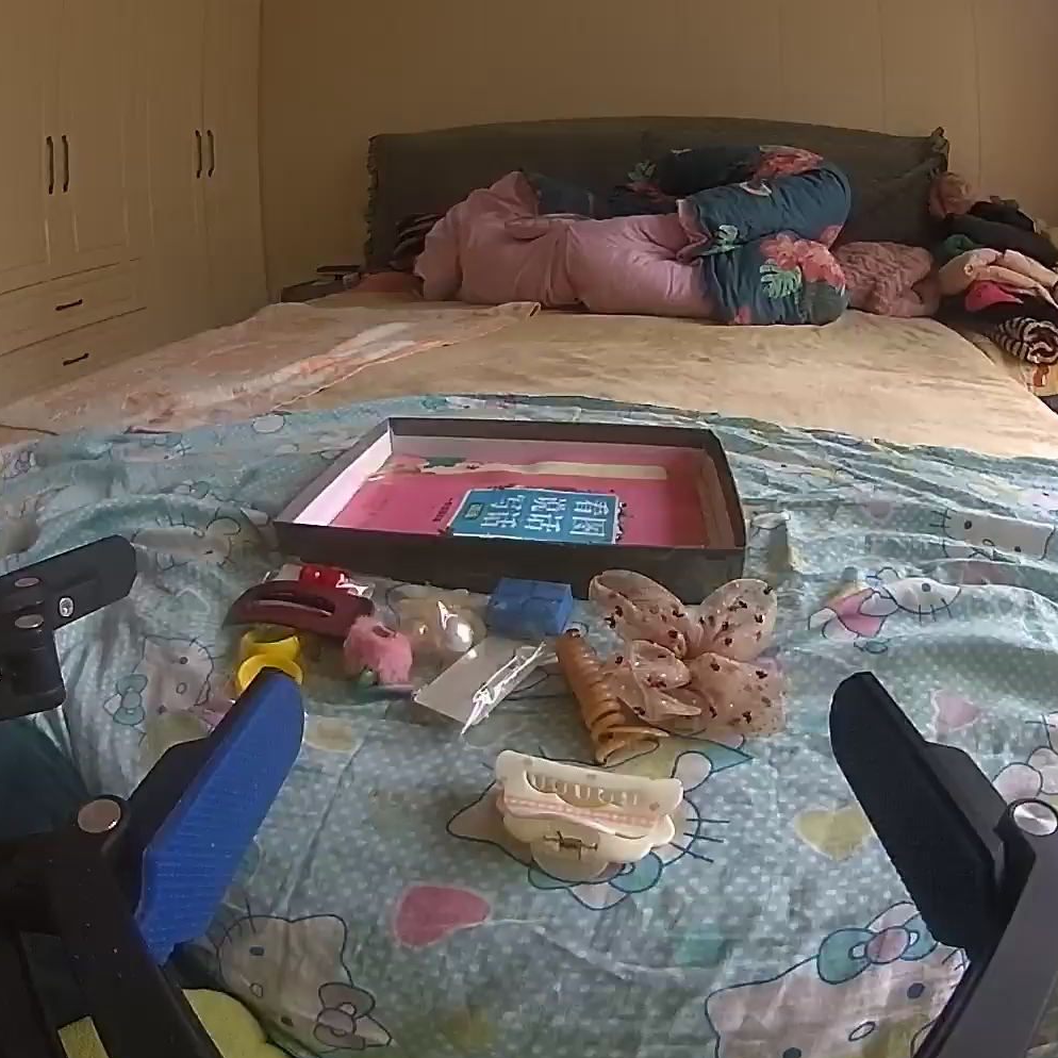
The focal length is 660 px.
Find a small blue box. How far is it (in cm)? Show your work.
Location: (533, 610)
Endpoints: (488, 604), (571, 614)
Size in pixels = √((571 - 488)² + (614 - 604)²) = 84 px
Physical size ≈ 4.5 cm
Distance from the camera = focal length · physical size / size in pixels = 660 · 4.5 / 84 = 35.4 cm
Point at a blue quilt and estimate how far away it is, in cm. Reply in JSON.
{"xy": [741, 985], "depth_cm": 17.8}
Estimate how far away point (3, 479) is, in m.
0.566
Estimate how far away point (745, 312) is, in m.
1.341
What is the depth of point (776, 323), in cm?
135.2
